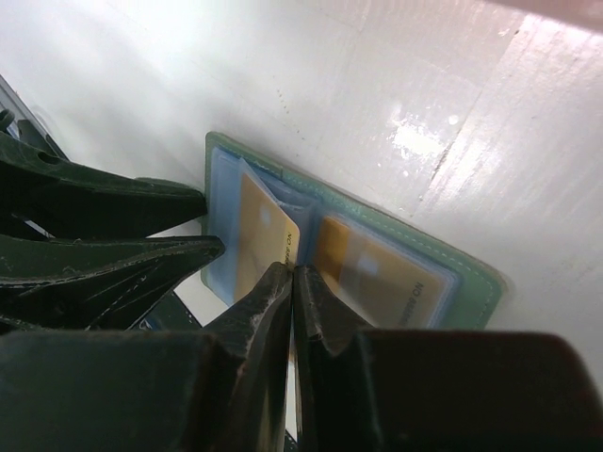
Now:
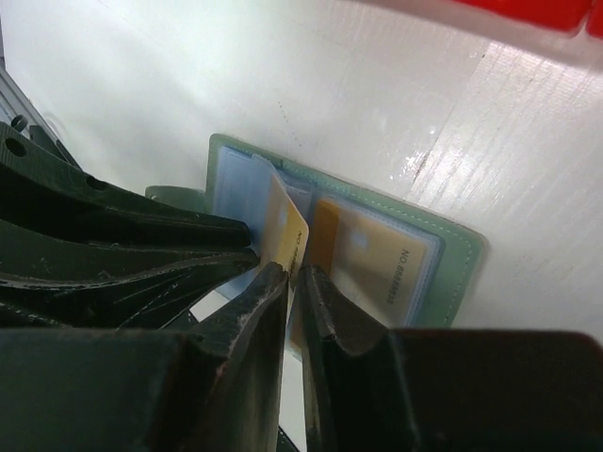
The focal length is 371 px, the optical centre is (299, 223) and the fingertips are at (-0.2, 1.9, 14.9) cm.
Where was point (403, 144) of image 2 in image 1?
[420, 136]
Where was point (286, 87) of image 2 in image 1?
[286, 73]
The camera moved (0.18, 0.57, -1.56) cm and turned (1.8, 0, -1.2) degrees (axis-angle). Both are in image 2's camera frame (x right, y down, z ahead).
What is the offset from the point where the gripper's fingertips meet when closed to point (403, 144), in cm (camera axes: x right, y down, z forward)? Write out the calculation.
In image 1: (420, 136)
Lens distortion: small
With the camera's turn undone = (420, 136) rotated by (-1.8, 0, 1.2) degrees = (421, 151)
Parallax in x = 421 - 403 = 18 px
Pixels from centre = 421 - 299 = 122 px
Depth = (focal length * move right - pixels from centre * move ahead) / parallax = (371 * 0.18 - 122 * (-1.56)) / 18 = (66.78 - (-190.32)) / 18 = 257.1 / 18 = 14.3 cm
Right of the camera = (x - centre x) * depth / focal length = (403 - 299) * 14.3 / 371 = 4.0 cm
Down from the camera = (y - centre y) * depth / focal length = (144 - 223) * 14.3 / 371 = -3.0 cm
From the fingertips = (right, down, depth) - fingertips = (4.0, -3.0, 14.3) - (-0.2, 1.9, 14.9) = (4.2, -4.9, -0.6) cm
Between the fingers? no
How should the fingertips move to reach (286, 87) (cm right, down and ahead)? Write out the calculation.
In image 1: (286, 73)
Lens distortion: small
With the camera's turn undone = (286, 73) rotated by (-1.8, 0, 1.2) degrees = (289, 86)
Parallax in x = 289 - 286 = 3 px, too small to triangulate
Depth ≈ 17.8 cm
Right of the camera = (x - centre x) * depth / focal length = (286 - 299) * 17.8 / 371 = -0.6 cm
Down from the camera = (y - centre y) * depth / focal length = (87 - 223) * 17.8 / 371 = -6.5 cm
From the fingertips = (right, down, depth) - fingertips = (-0.6, -6.5, 17.8) - (-0.2, 1.9, 14.9) = (-0.4, -8.4, 2.9) cm
Between the fingers? no
